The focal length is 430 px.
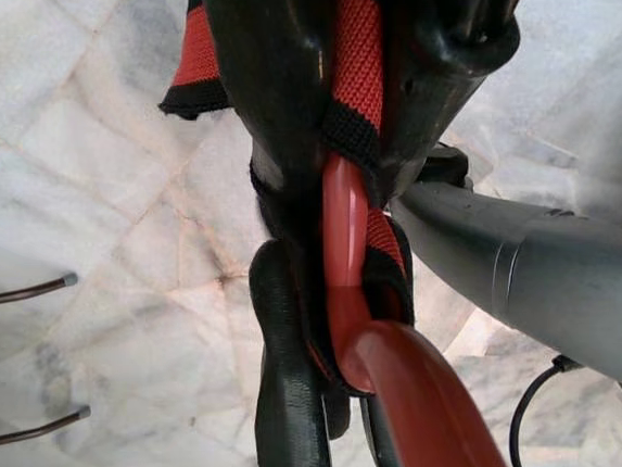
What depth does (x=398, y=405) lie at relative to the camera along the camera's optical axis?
72 mm

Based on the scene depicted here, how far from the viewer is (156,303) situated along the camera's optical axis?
96.6 centimetres

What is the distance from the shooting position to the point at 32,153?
0.808 meters

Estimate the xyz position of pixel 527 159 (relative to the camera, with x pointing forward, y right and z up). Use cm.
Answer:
(85.1, 42.2, 14.5)

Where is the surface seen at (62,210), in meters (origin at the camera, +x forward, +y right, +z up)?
(0.858, -0.503, 0.047)

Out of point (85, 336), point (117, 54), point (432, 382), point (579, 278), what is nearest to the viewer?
point (432, 382)

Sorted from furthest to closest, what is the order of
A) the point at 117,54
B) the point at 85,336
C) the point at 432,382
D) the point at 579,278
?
1. the point at 85,336
2. the point at 117,54
3. the point at 579,278
4. the point at 432,382

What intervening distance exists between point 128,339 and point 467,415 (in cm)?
106.4

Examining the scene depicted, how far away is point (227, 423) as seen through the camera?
115.6 cm

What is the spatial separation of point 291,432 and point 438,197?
1.048 ft

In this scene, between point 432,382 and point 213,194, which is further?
point 213,194

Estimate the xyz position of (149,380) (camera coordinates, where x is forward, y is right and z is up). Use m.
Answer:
(1.071, -0.406, -0.369)

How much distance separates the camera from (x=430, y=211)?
363mm

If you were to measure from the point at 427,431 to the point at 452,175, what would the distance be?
37.6 cm

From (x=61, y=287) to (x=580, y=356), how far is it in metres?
0.946

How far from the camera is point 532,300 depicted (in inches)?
10.56

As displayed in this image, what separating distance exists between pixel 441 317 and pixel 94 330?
798 mm

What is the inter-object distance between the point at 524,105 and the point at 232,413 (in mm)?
995

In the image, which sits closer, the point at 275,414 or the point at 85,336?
the point at 275,414

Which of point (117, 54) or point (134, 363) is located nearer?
point (117, 54)

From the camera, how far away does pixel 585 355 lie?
0.818ft

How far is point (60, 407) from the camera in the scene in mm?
1091

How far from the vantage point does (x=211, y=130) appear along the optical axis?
808 mm
